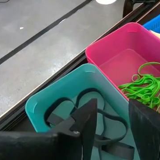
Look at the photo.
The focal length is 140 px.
Query: What's the distance to the pink basket at 151,40 from the camera position?
a: 0.13m
b: 0.26m
c: 0.53m
Result: b
Query: Give me the depth of the teal basket at 41,106.
a: 0.12m
b: 0.54m
c: 0.25m
d: 0.05m
Result: c
Query: What's the depth of point 31,62 in this frame?
a: 0.15m
b: 1.46m
c: 0.33m
d: 0.69m
Result: b
Query: So how far is the teal basket at 41,106 from the pink basket at 151,40?
a: 0.42m
b: 1.39m
c: 0.77m
d: 0.23m
Result: d
Query: Find the distance between point 74,18 and the camera.
a: 1.70m
b: 1.09m
Result: a
Query: Tell me the distance from the camera to point 3,25.
a: 1.87m
b: 0.87m
Result: a
Query: What is the depth value of point 65,97?
a: 0.56m
b: 0.27m
Result: b
